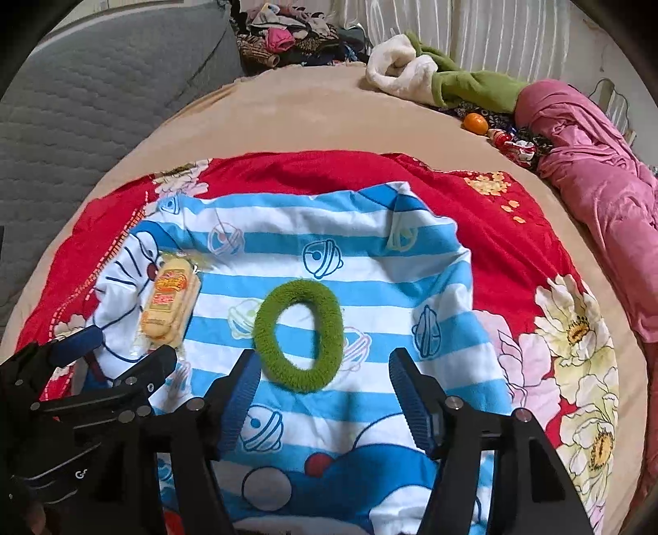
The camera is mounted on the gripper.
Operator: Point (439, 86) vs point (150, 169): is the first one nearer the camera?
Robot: No.
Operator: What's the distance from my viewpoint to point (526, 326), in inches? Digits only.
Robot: 7.2
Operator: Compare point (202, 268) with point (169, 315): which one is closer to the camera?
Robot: point (169, 315)
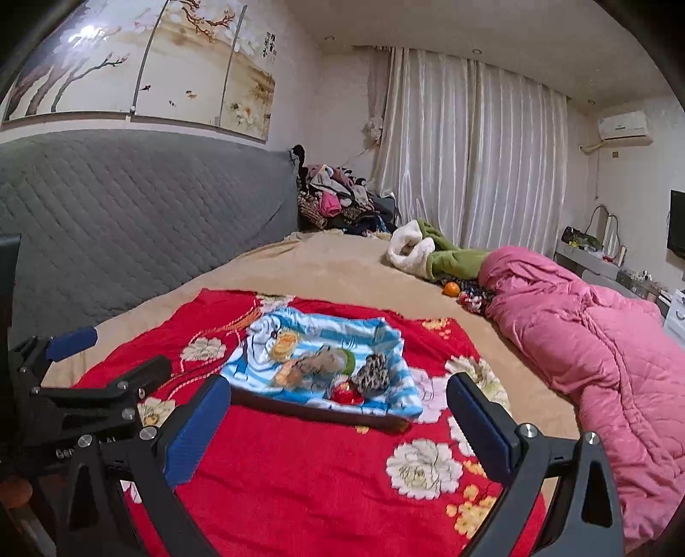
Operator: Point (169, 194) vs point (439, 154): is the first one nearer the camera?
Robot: Yes.
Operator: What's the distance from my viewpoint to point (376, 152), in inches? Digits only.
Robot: 96.8
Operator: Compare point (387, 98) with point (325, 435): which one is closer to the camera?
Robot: point (325, 435)
